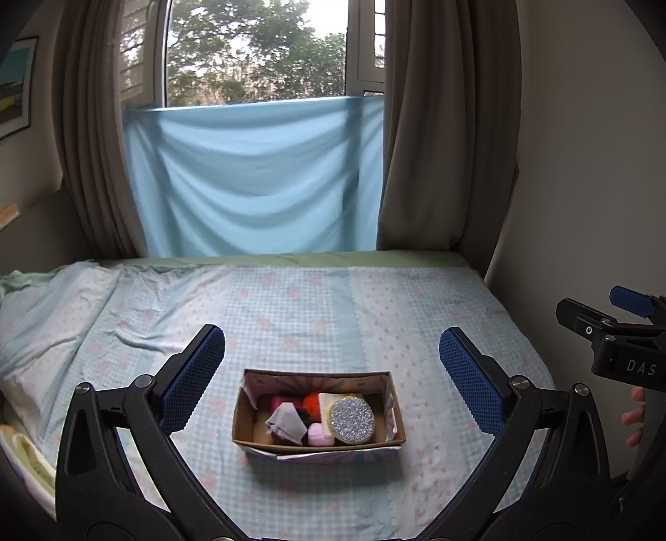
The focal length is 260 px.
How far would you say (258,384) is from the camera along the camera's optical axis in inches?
19.90

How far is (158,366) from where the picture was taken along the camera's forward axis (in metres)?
0.545

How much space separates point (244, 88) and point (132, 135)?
615 mm

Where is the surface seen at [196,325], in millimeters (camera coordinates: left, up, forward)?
(430, -222, 691)

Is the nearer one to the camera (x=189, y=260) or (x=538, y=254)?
(x=538, y=254)

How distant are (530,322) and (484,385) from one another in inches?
40.92

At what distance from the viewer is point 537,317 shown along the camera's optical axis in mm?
743

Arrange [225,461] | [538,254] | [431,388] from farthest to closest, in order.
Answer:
[538,254] > [431,388] > [225,461]

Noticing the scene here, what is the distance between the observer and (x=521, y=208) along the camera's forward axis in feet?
2.753

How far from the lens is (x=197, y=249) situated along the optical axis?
124.0cm

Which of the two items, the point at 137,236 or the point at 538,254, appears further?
the point at 137,236

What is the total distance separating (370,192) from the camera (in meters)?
1.159

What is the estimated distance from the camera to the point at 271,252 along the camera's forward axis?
1.285 meters

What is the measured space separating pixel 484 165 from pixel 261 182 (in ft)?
3.185

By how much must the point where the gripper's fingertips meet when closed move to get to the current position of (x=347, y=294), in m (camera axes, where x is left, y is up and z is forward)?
(-0.044, -0.097, 0.714)

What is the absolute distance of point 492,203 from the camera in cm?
93.6

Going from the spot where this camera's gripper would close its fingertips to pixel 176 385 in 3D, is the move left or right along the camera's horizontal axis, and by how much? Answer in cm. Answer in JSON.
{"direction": "left", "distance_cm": 5.7}

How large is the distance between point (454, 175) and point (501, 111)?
36.5 cm

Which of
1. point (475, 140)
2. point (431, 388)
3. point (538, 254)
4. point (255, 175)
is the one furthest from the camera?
point (255, 175)

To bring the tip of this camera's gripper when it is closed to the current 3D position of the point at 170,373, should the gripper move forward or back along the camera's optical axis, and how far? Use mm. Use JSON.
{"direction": "back", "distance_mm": 56}

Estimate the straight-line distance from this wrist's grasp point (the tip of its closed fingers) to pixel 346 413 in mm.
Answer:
419

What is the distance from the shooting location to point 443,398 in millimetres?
516

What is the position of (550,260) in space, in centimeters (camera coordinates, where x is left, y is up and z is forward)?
(-78.6, -2.4, 68.7)

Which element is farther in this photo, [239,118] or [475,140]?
[239,118]

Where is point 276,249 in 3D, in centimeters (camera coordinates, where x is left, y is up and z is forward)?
(29.4, 2.6, 127.8)

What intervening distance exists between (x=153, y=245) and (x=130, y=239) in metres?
0.220

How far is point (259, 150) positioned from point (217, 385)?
3.012 feet
